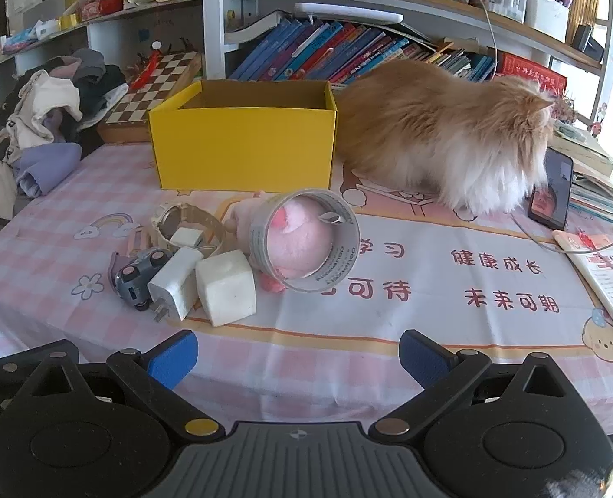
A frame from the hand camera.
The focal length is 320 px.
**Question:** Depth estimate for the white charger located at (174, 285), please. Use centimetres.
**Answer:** Roughly 23.5 centimeters

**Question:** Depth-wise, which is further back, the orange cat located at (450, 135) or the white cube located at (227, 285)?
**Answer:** The orange cat

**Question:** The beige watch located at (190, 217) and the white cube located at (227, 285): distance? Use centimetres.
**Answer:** Roughly 14.2 centimeters

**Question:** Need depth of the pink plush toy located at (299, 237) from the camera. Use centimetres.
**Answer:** Roughly 26.7 centimeters

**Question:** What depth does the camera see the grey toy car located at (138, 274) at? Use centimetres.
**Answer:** Roughly 24.6 centimeters

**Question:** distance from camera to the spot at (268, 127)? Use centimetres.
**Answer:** Roughly 36.3 centimeters

